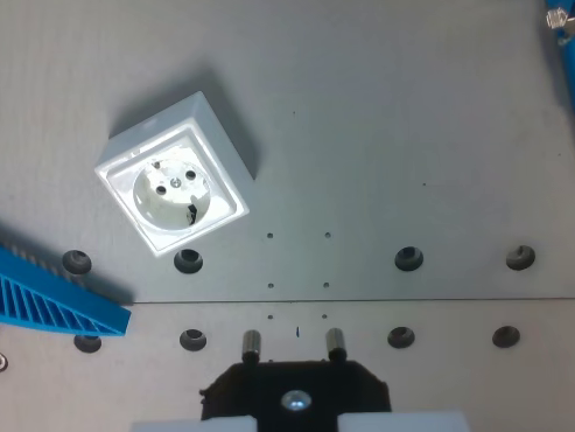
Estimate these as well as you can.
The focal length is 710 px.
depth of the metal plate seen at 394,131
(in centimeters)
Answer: 41.5 centimeters.
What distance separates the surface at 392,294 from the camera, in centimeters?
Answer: 46.3 centimeters.
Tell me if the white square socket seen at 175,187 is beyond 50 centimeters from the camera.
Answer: No.
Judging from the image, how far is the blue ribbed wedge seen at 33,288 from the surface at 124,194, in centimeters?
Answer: 9.3 centimeters.
